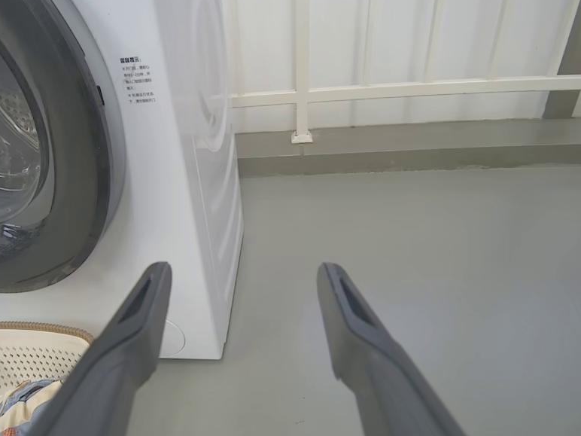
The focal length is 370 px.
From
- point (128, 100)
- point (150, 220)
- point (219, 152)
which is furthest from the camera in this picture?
point (219, 152)

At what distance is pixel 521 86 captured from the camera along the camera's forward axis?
3.944 feet

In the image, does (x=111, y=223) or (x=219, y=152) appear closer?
(x=111, y=223)

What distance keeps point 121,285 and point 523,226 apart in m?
0.899

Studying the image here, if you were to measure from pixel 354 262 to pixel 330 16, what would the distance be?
2.385 feet

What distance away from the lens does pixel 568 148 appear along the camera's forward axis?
46.79 inches

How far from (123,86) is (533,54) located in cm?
125.5

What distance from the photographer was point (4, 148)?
434 mm

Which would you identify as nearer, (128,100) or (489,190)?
(128,100)

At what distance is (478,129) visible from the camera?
1.299 metres

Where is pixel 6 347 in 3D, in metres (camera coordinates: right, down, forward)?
(-0.452, 0.209, 0.532)

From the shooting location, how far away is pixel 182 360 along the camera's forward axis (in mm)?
623

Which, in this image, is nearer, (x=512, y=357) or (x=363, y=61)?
(x=512, y=357)

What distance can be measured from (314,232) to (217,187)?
0.407m

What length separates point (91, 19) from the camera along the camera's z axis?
1.069 ft

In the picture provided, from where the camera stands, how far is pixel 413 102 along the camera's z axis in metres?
1.327

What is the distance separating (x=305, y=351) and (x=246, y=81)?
868 mm

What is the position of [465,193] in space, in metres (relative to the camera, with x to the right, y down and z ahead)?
(0.470, -0.068, 1.096)

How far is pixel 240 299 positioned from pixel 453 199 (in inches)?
25.67

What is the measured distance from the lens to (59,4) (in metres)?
0.299

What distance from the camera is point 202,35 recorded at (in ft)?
1.596

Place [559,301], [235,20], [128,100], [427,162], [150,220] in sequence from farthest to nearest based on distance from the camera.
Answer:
[427,162]
[235,20]
[559,301]
[150,220]
[128,100]

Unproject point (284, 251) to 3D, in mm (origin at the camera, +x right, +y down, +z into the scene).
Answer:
(-15, 78, 885)
